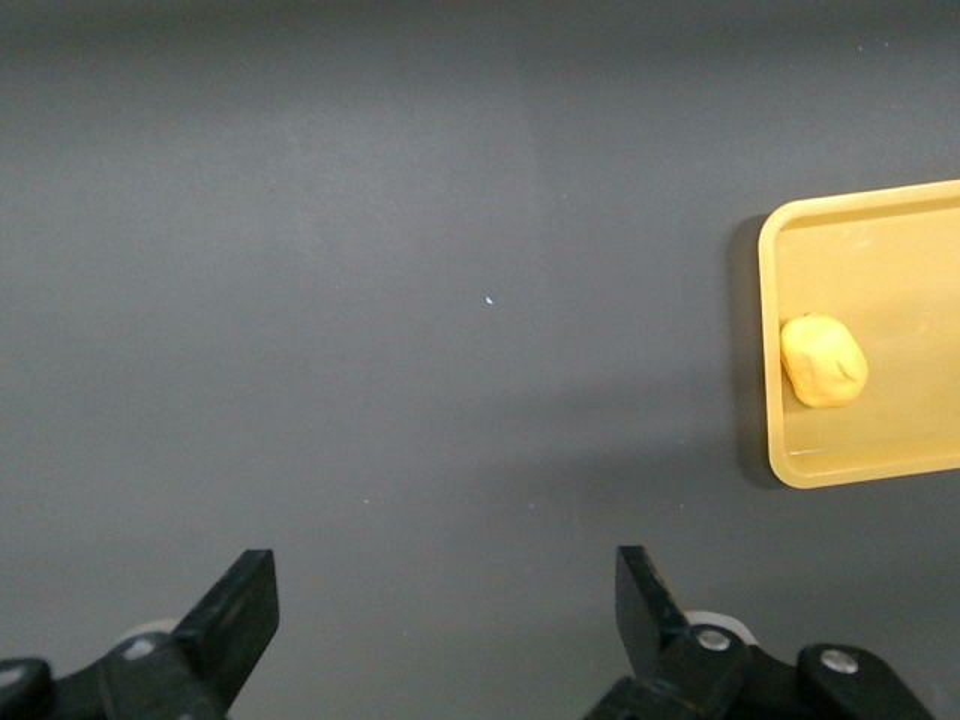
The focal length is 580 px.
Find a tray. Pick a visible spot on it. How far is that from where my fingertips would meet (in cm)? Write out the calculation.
Where the fingertips would meet: pixel (448, 586), depth ~ 16.4 cm
Tray: pixel (864, 258), depth ~ 52.6 cm
Ahead = object depth - fingertip depth = 52.6 - 16.4 = 36.2 cm
Right of the fingertips ~ 35.7 cm
Down from the fingertips ~ -16.1 cm
Distance = sqrt(ahead**2 + right**2 + down**2) = sqrt(36.2**2 + 35.7**2 + (-16.1)**2) = 53.3 cm
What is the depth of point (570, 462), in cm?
55.3
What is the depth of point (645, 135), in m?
0.51
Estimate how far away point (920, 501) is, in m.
0.57
